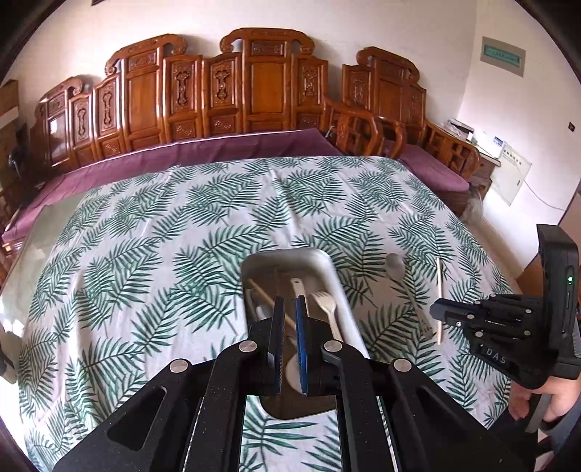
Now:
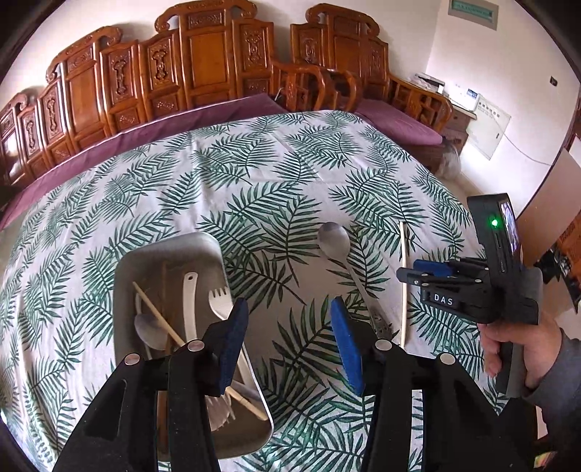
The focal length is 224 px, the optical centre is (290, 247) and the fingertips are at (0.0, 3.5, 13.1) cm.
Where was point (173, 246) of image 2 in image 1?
[287, 256]
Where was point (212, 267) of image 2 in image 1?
[311, 276]
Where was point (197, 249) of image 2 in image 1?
[307, 261]
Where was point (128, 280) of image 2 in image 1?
[245, 278]
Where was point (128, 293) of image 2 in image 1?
[242, 288]
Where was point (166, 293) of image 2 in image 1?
[279, 292]
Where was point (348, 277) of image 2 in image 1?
[404, 293]
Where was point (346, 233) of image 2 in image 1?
[403, 263]
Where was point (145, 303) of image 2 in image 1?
[263, 298]
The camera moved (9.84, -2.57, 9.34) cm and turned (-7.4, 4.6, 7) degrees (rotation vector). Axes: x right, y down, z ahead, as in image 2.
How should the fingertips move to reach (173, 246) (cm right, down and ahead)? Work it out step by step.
Match in image 1: (287, 256)
Lens distortion: too large to triangulate
Depth by eye: about 21.7 cm
Right of the camera: about -12.5 cm
Down from the camera: about -0.1 cm
Offset = (right, down, depth) - fingertips = (-12.5, -0.1, 21.7) - (0.0, 3.5, 13.1) = (-12.5, -3.6, 8.6) cm
If I closed now, would that point be between the fingertips? no
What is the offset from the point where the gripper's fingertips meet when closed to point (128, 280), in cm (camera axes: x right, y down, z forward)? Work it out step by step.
Match in image 1: (245, 278)
Lens distortion: too large to triangulate
Depth by eye: about 19.6 cm
Right of the camera: about -17.6 cm
Down from the camera: about 3.7 cm
Offset = (right, down, depth) - fingertips = (-17.6, 3.7, 19.6) - (0.0, 3.5, 13.1) = (-17.6, 0.2, 6.5) cm
If I closed now, would that point be between the fingertips? no
